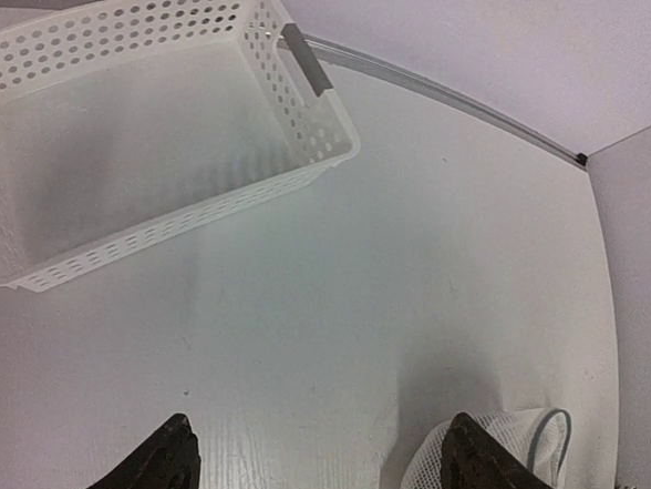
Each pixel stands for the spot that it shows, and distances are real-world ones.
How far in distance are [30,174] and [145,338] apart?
175 millimetres

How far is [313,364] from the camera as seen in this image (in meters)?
0.32

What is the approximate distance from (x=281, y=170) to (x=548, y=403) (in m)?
0.48

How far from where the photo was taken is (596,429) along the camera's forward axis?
1.611 ft

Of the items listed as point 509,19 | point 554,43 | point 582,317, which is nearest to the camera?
point 509,19

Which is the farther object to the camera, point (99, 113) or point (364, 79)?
point (364, 79)

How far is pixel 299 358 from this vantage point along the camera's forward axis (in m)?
0.32

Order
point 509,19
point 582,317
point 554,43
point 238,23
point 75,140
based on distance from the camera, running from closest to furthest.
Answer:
point 75,140 → point 238,23 → point 509,19 → point 554,43 → point 582,317

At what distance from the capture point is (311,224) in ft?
1.17

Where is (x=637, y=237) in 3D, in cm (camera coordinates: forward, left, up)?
(60.8, -65.5, 1.3)

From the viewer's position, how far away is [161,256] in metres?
0.29

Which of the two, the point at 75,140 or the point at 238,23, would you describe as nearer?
the point at 75,140

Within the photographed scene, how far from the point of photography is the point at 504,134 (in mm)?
555

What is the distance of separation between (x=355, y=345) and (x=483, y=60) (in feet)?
1.46

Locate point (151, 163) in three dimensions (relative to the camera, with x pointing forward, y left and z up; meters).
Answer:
(0.304, 0.154, 0.071)

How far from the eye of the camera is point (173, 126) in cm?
32.2

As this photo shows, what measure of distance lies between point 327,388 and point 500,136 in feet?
1.54

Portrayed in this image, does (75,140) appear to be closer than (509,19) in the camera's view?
Yes

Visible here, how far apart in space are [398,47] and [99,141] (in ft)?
1.31

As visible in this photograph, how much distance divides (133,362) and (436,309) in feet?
0.99

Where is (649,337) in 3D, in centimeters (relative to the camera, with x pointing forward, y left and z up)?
(54.6, -64.6, -18.7)

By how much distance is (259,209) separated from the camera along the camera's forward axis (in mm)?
338

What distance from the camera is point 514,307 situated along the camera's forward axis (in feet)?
1.49
